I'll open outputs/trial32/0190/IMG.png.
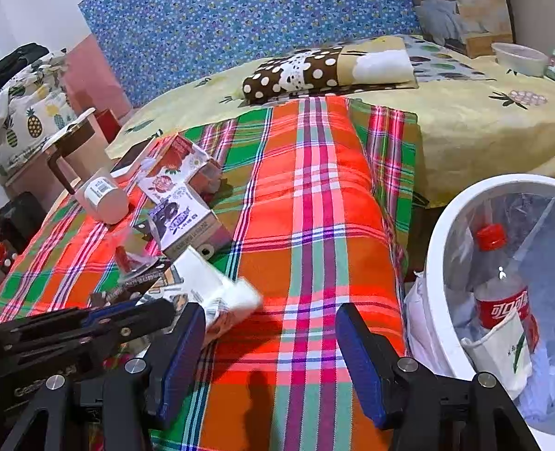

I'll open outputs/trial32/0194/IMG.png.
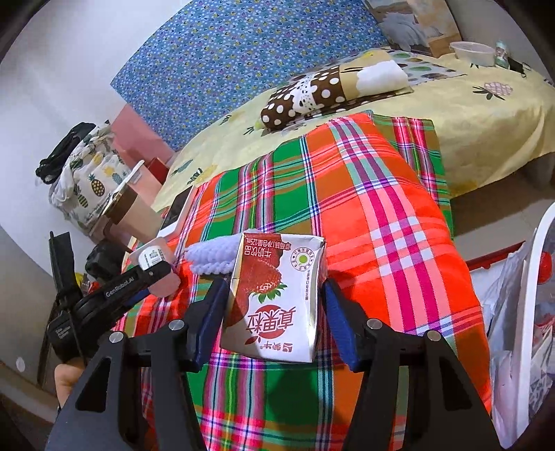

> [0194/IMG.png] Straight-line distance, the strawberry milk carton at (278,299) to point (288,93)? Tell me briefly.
Approximately 66.2cm.
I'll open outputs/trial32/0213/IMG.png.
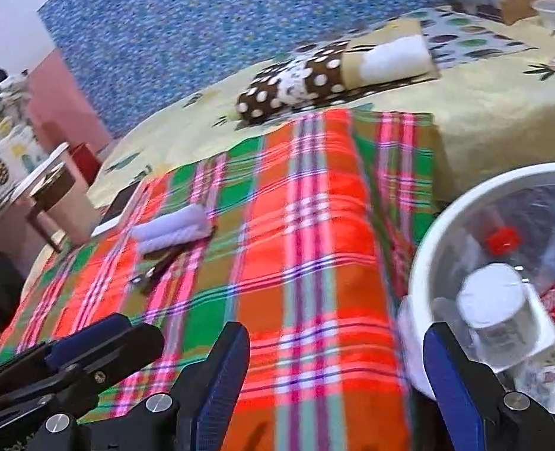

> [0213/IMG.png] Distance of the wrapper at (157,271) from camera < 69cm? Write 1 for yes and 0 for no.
1
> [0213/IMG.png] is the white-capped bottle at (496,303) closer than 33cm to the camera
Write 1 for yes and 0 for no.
1
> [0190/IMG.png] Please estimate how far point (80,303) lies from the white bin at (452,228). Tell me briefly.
approx 35.6cm
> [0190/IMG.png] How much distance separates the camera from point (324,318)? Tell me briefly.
It's roughly 16.7cm from the lens.
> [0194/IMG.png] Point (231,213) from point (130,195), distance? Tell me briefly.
Best guess: 24.6cm.
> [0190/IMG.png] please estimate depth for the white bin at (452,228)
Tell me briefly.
Maybe 19.0cm.
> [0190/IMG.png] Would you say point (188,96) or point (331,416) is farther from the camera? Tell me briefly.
Point (188,96) is deeper.
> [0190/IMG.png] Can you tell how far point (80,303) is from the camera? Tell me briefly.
Depth: 24.5cm.
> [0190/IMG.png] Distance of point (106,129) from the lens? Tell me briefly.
About 126.8cm from the camera.
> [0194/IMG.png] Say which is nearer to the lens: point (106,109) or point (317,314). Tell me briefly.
Going with point (317,314).
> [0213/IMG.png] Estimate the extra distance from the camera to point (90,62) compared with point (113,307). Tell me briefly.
103.7cm more distance.
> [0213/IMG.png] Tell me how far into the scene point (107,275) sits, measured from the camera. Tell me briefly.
About 44.9cm from the camera.
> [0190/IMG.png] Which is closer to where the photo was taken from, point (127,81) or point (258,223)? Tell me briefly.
Looks like point (258,223).
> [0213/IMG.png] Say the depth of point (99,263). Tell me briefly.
48.5cm.
